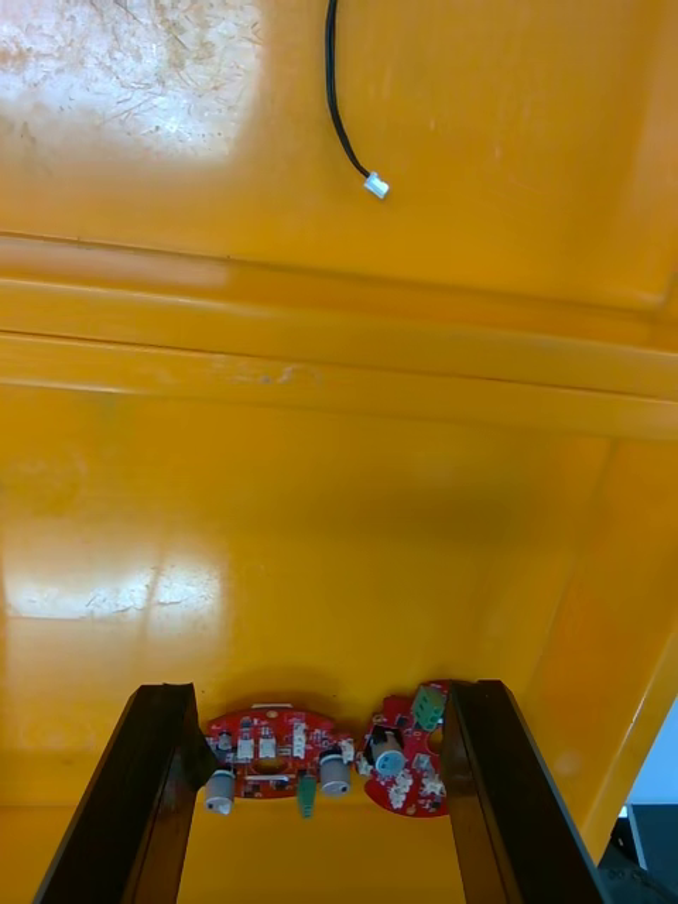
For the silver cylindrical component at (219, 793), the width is 1.4 centimeters.
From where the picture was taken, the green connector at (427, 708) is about 29.3 centimeters away.
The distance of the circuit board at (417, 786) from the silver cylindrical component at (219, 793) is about 11.0 centimeters.
